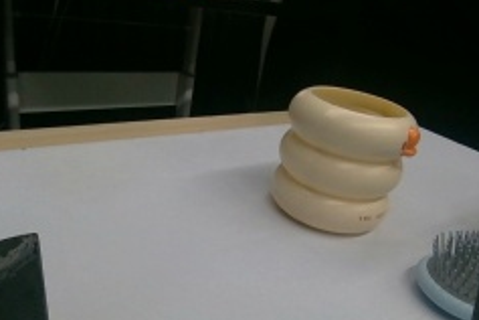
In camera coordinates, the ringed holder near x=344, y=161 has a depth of 13.0 inches.
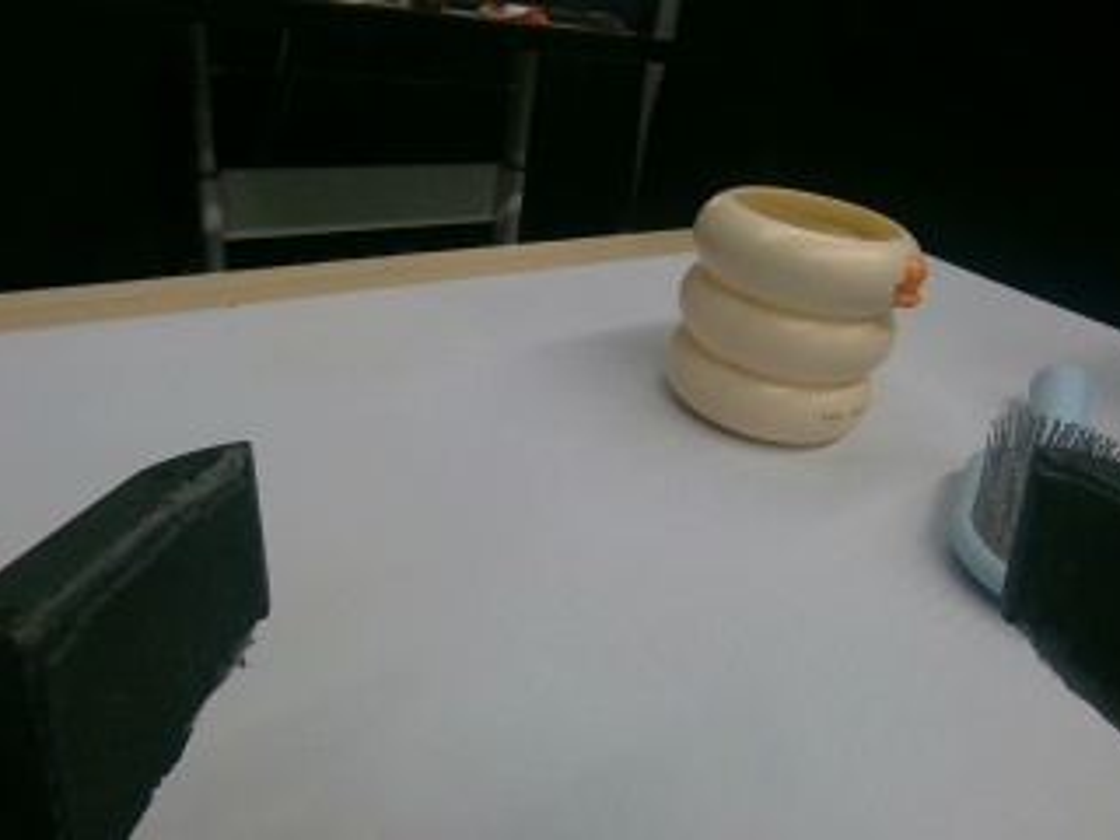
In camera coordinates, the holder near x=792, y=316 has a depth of 12.8 inches.
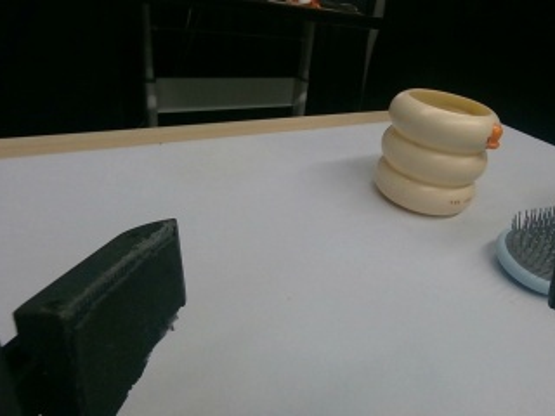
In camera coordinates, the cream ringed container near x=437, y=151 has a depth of 12.9 inches.
